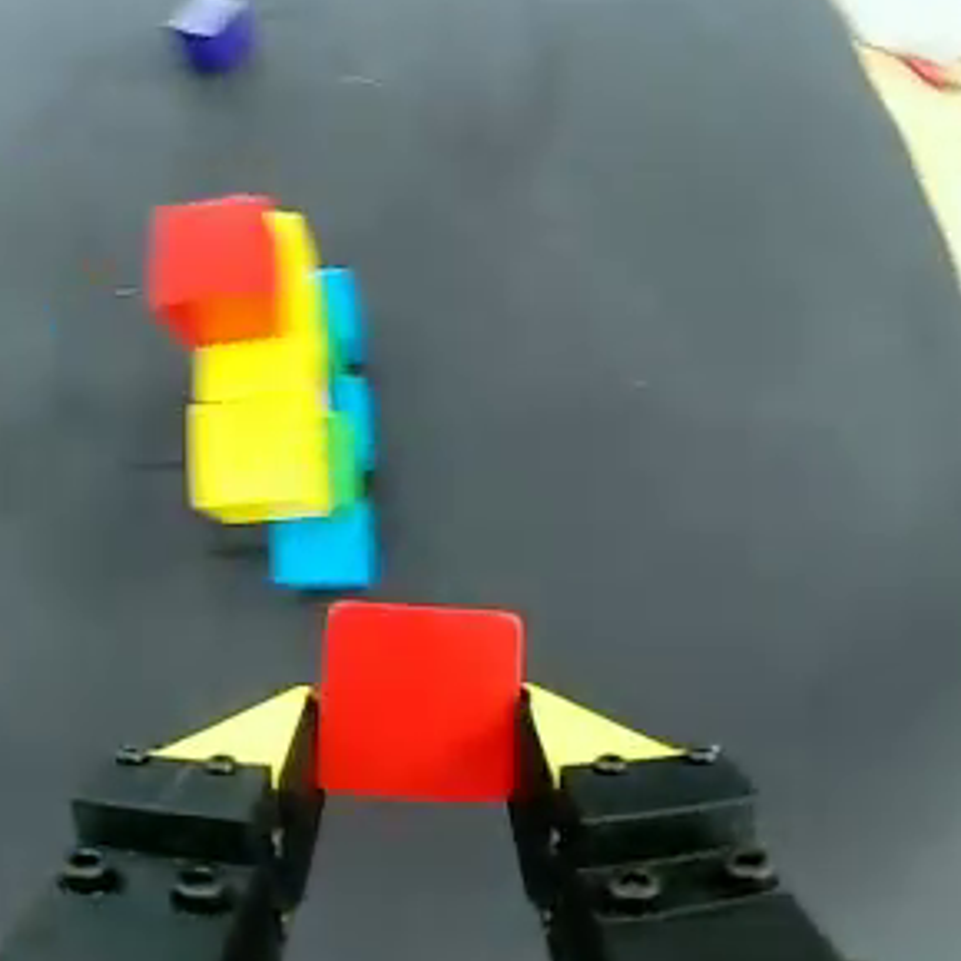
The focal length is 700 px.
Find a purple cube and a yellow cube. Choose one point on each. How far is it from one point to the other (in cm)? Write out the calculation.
Purple cube: pixel (217, 28), depth: about 31.3 cm
Yellow cube: pixel (260, 452), depth: about 19.2 cm
Gap in the image plane: about 22.7 cm
Depth gap = 31.3 - 19.2 = 12.1 cm
Distance = sqrt(gap in the image plane^2 + depth gap^2) = sqrt(22.7^2 + 12.1^2) = 25.7 cm
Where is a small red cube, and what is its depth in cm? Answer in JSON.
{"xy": [422, 680], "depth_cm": 10.2}
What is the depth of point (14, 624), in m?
0.265
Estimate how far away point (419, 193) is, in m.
0.315
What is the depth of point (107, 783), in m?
0.074
